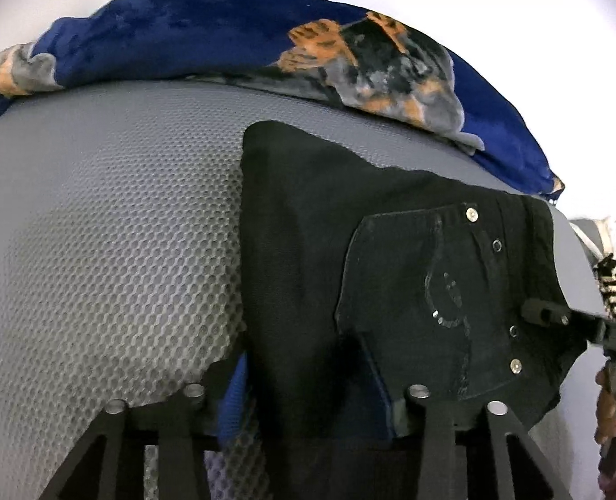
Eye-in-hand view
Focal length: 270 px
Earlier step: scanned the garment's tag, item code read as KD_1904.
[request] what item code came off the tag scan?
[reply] KD_1904
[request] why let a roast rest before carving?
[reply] Resting helps the meat hold on to its juices when it's cut.
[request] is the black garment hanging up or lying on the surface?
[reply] lying on the surface
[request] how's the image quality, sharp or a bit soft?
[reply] a bit soft and grainy
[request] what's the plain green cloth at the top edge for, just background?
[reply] The cloth at the top isn't plain green, it's dark blue with an orange and grey pattern.
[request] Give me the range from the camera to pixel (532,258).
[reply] 16 centimeters
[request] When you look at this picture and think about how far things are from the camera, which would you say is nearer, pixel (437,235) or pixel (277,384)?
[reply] pixel (277,384)
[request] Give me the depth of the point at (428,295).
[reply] 13 centimeters
